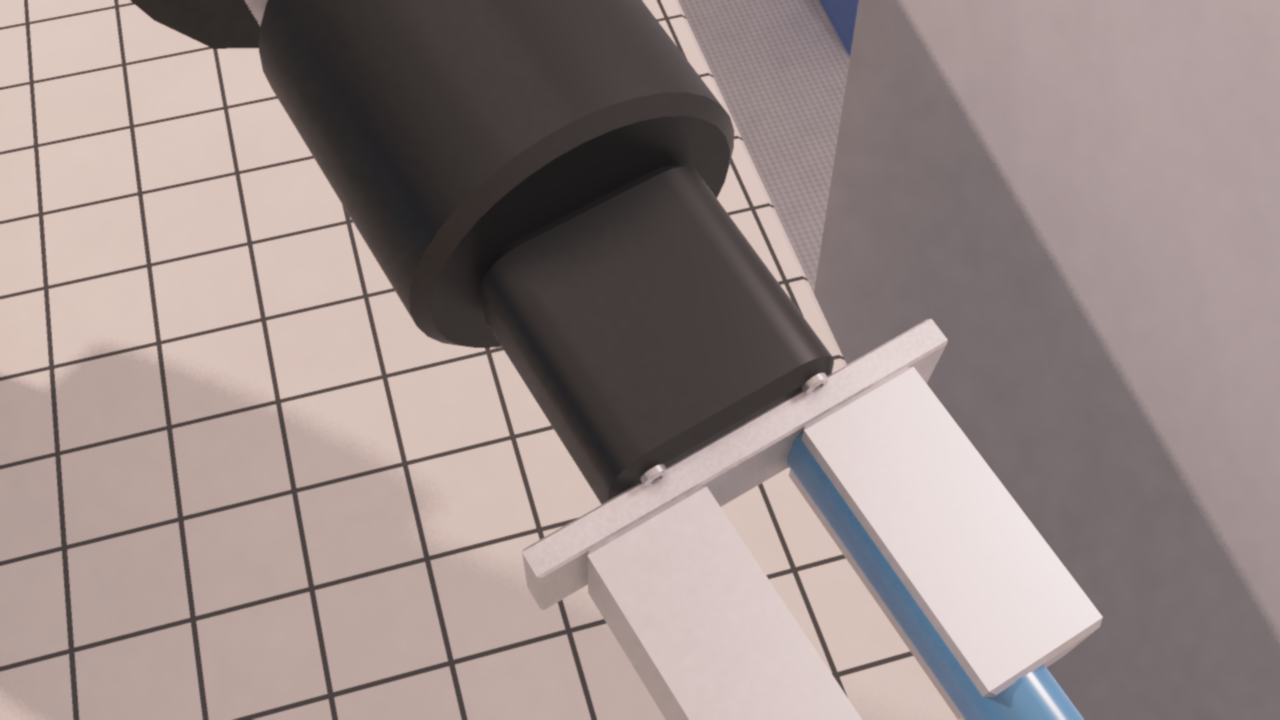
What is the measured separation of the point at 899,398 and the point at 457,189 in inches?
3.42

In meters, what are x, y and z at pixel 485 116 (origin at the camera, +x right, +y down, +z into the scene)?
(-0.027, -0.043, 0.253)

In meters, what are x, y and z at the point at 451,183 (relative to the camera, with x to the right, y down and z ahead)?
(-0.033, -0.031, 0.254)

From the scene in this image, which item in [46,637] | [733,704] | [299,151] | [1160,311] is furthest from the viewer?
[1160,311]

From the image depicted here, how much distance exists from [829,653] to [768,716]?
9.09 inches

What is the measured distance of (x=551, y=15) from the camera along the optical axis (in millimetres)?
261

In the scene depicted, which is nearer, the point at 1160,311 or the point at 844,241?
the point at 1160,311

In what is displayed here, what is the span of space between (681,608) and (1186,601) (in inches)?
24.26

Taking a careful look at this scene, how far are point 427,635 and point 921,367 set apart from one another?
24.4 centimetres

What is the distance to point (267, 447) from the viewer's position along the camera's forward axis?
1.652 feet

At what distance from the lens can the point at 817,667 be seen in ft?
0.777

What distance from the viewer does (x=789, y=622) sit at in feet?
0.788

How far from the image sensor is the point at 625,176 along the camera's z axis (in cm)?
27.1

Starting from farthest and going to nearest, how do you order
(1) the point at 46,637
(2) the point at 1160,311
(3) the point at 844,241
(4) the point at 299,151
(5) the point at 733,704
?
1. (3) the point at 844,241
2. (2) the point at 1160,311
3. (4) the point at 299,151
4. (1) the point at 46,637
5. (5) the point at 733,704

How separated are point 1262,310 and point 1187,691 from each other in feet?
0.846

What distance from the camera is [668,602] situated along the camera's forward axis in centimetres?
24.1

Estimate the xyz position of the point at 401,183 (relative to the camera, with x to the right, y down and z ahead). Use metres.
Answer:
(-0.043, -0.032, 0.261)

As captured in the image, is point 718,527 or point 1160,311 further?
point 1160,311

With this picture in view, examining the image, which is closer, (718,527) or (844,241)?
(718,527)

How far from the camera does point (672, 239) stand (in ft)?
0.873

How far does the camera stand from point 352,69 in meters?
0.267

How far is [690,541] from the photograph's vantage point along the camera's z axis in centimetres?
24.6

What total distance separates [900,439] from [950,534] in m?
0.019
